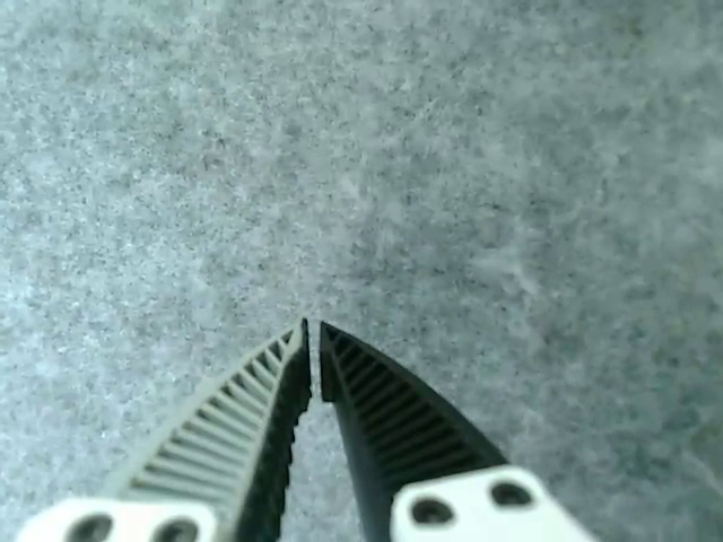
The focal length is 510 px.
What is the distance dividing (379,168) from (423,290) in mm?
37

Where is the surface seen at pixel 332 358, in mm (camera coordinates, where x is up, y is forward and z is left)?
(-19, 116, 6)

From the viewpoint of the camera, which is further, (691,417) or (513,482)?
(691,417)

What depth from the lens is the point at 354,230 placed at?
0.148 m

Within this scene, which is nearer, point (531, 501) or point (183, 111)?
point (531, 501)

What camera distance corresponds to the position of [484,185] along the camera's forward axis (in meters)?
0.144

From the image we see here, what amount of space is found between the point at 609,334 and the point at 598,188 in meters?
0.041

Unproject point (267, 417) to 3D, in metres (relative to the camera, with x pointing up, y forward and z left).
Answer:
(-0.027, 0.095, 0.017)

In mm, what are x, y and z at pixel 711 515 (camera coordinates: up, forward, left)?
(-68, 142, -99)

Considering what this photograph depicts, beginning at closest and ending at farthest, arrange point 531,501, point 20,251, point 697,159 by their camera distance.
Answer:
point 531,501, point 697,159, point 20,251

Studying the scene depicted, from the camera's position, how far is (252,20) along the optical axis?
147mm

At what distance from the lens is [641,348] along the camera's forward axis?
0.142 metres

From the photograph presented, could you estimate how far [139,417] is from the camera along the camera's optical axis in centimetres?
15.8

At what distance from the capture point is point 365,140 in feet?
0.479

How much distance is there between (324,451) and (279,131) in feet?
0.313

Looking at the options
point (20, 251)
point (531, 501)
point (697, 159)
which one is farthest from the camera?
point (20, 251)

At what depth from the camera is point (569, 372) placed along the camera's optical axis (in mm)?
144

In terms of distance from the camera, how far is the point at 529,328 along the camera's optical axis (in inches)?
5.69

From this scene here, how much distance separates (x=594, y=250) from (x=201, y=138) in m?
0.117

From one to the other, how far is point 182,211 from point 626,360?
13.5 centimetres

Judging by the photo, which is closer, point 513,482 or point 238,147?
point 513,482

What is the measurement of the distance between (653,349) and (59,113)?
0.613 ft

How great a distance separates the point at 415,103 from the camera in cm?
14.4
